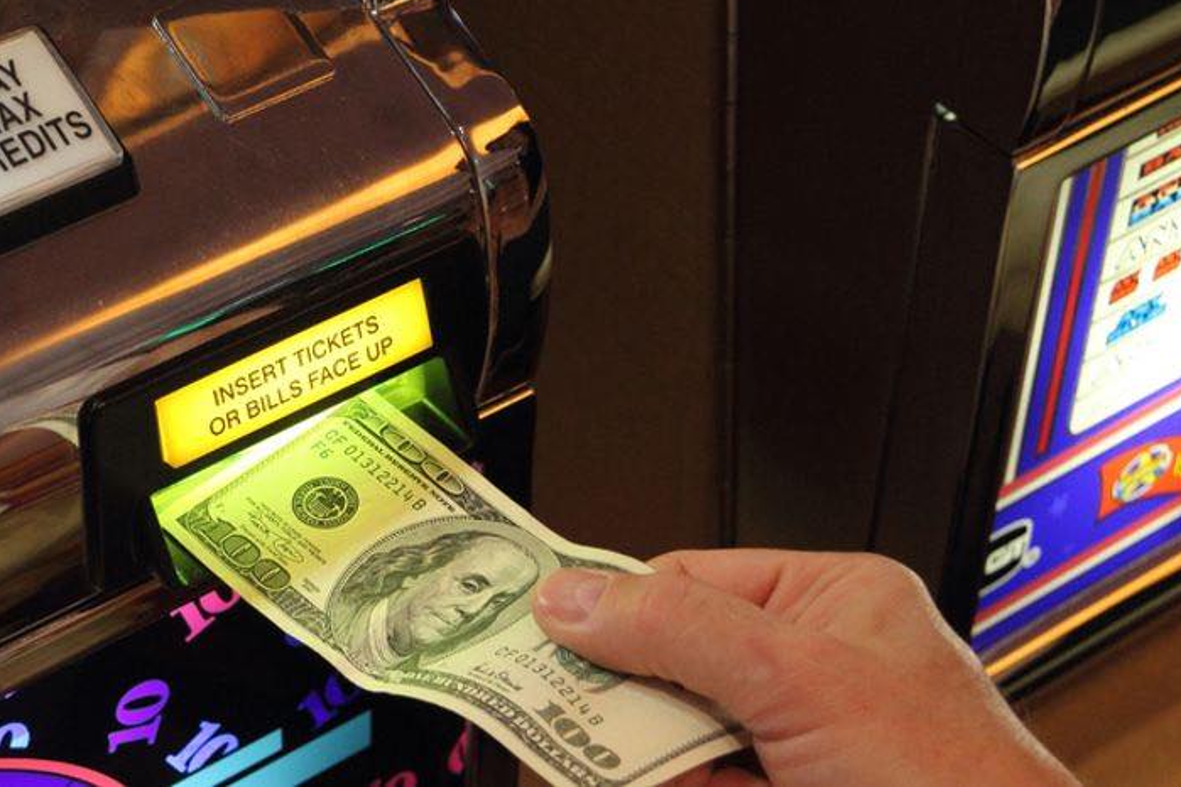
- Estimate the actual length of the yellow illuminated label @ 293,375.
(1) 2.3 cm (2) 7.0 cm (3) 3.3 cm (4) 4.8 cm
- (2)
- What's the straight distance from the play max credits button @ 4,125 over to the yellow illuminated label @ 293,375?
(1) 6.0 cm (2) 9.0 cm (3) 13.5 cm
- (2)
- Depth to the yellow illuminated label @ 293,375, please.
(1) 142.1 cm (2) 452.6 cm (3) 253.6 cm (4) 79.6 cm
- (4)
